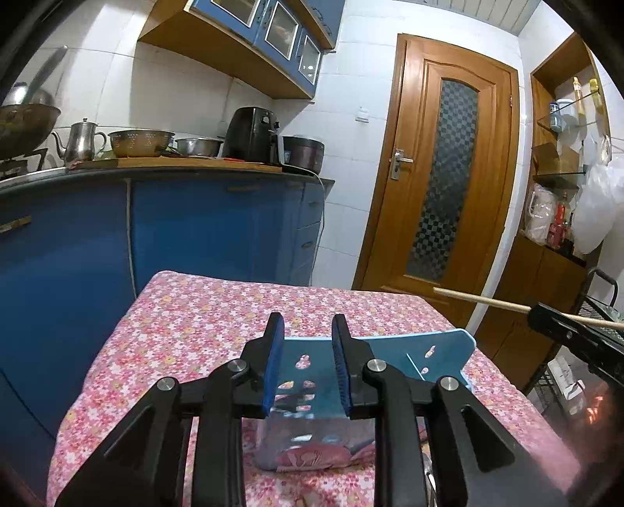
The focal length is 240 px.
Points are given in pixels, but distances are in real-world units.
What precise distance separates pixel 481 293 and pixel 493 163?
0.82 m

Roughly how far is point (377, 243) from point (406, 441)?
1.42 metres

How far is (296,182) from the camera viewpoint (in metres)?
1.01

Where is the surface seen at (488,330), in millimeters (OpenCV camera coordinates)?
(1051, 414, 1089)

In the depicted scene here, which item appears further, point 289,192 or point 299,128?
point 299,128

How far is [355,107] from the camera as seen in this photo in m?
1.26

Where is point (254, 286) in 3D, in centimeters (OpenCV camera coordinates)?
(-10.2, 4.7, 42.7)

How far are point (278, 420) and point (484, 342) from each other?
4.908ft

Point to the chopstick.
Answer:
(479,299)

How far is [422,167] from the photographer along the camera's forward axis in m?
1.20

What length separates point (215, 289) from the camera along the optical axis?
1.289 feet

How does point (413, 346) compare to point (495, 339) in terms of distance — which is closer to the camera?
point (413, 346)

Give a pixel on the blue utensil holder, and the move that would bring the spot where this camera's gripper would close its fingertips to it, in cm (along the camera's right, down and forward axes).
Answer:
(448, 347), offset (13.4, 5.0, 6.4)

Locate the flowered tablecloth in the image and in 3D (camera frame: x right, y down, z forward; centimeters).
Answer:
(202, 312), at (-15.9, 7.6, 32.2)

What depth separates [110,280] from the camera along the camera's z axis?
1.110 feet

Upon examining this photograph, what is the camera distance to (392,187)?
1286 millimetres

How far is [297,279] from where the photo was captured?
137.7cm

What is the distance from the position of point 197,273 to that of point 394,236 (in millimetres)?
1123

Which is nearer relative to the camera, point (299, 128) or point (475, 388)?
point (475, 388)

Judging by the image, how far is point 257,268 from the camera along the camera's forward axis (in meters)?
0.92
